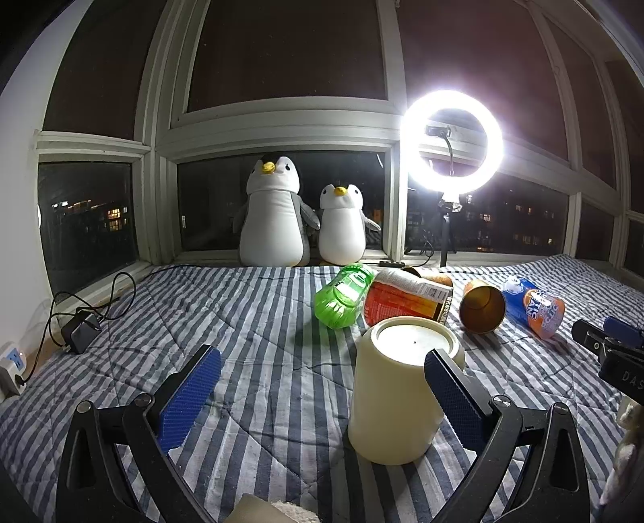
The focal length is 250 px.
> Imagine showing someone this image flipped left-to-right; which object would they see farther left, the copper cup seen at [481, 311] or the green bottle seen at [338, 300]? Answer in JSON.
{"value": "the copper cup"}
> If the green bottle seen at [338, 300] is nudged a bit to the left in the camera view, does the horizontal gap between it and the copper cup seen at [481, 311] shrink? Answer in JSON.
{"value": "no"}
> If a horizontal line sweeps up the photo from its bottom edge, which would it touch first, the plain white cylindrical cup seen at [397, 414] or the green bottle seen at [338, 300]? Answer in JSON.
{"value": "the plain white cylindrical cup"}
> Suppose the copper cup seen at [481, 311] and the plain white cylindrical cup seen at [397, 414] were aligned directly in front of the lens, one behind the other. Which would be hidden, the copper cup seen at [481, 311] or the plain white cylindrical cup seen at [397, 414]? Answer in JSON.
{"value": "the copper cup"}
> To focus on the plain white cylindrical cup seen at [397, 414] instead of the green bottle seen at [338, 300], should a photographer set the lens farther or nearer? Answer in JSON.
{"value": "nearer"}
